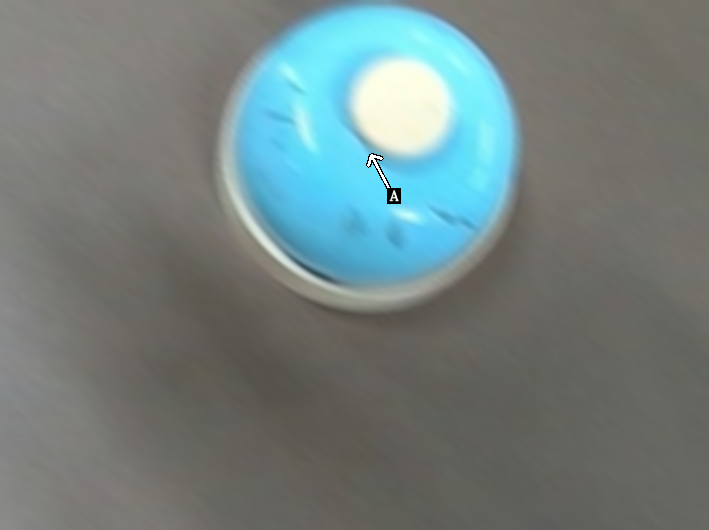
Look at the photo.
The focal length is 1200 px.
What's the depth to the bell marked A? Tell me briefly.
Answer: Roughly 232 millimetres from the viewpoint.
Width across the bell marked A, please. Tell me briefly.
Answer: I'd say 58 millimetres.
